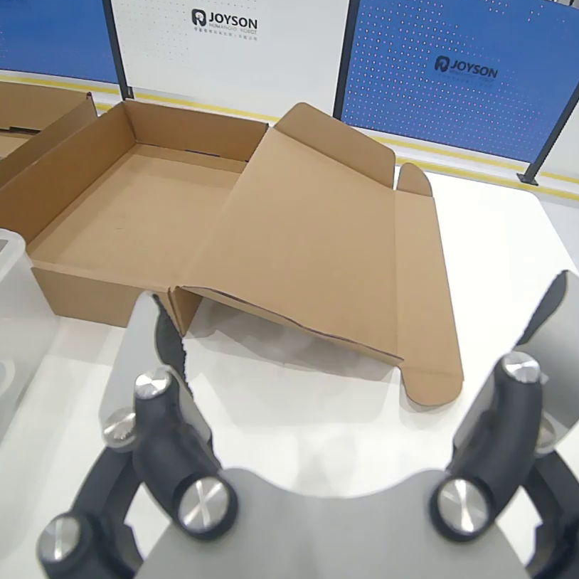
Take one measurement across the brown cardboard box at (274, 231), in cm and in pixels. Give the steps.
Real size ≈ 47.9 cm
Endpoints: (25, 170), (445, 274)
Size in pixels = √((445 - 25)² + (274 - 170)²) = 433 px
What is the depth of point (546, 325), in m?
0.09
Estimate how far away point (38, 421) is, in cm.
24.1
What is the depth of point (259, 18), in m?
2.00
